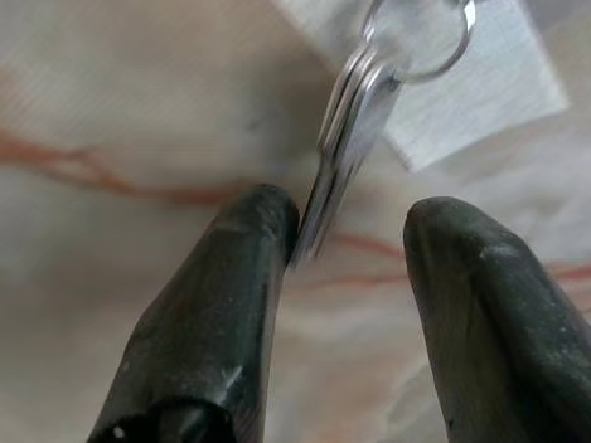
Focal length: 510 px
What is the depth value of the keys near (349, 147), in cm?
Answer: 10.2
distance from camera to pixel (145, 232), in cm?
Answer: 11.6
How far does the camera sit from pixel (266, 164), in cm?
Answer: 10.4
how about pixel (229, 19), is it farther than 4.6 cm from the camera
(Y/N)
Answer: Y
